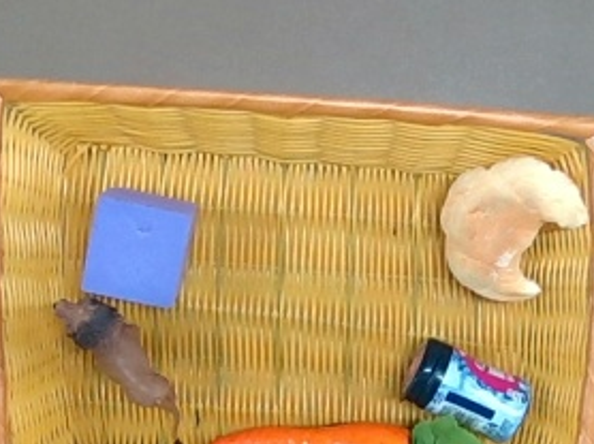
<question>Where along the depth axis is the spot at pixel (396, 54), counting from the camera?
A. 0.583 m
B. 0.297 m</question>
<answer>A. 0.583 m</answer>
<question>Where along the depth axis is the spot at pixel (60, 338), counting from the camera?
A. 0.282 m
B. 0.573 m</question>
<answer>B. 0.573 m</answer>
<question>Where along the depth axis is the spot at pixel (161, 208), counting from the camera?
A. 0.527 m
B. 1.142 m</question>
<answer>A. 0.527 m</answer>
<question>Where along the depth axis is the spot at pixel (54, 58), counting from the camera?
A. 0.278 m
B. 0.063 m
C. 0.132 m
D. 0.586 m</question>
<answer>D. 0.586 m</answer>
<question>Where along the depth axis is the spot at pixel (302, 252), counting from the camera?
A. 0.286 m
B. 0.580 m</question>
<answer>B. 0.580 m</answer>
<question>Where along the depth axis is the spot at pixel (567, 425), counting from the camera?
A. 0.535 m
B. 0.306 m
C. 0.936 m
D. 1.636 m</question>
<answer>A. 0.535 m</answer>
